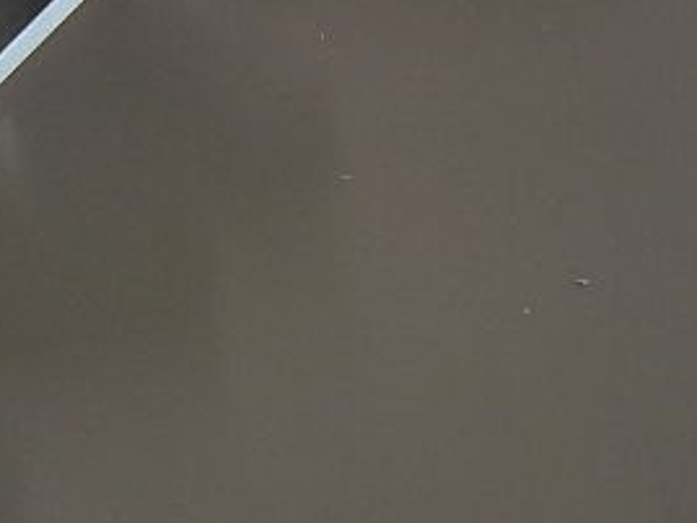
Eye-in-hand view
what depth is the spot at pixel column 465, row 143 at
Give it in millimeters. 422
From the camera, how far is the spot at pixel column 436, row 216? Give it in millimeters. 420
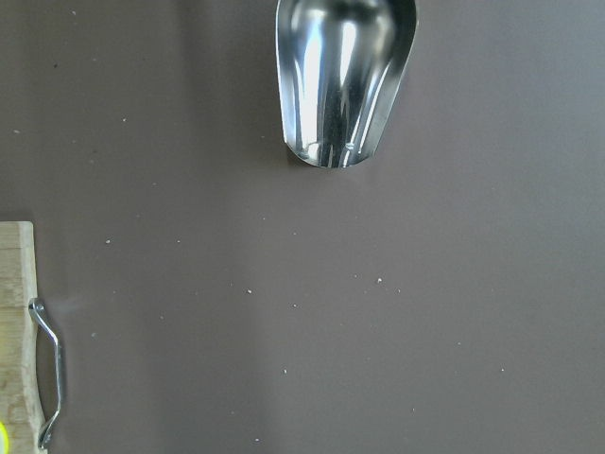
what depth is the spot at pixel column 124, row 326 at
Give it in millimeters. 345
From the camera, how far is the spot at pixel column 458, row 78? Give it in millimeters. 339
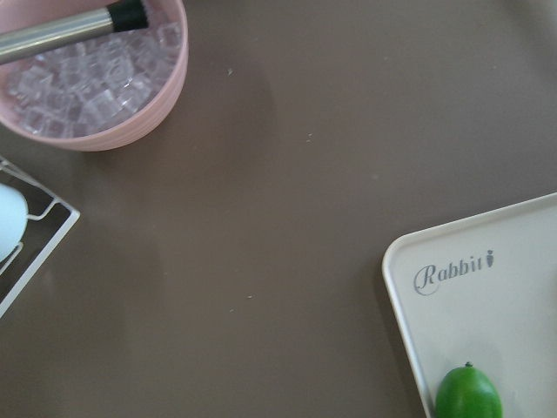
what depth is the spot at pixel column 378, row 395 at
Give it in millimeters. 386
From the camera, how far is the spot at pixel column 271, row 90? Give it in millimeters. 462
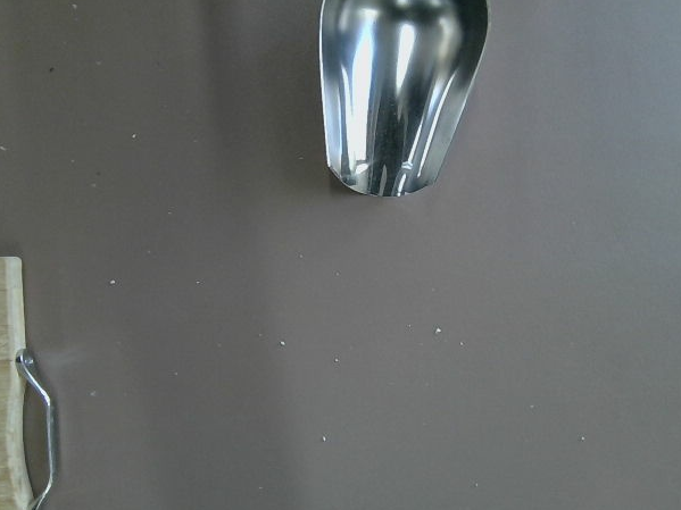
what depth is the spot at pixel column 429, row 114 at
Give it in millimeters. 316
From the camera, how far is the spot at pixel column 147, row 145? Give it in millimeters. 340
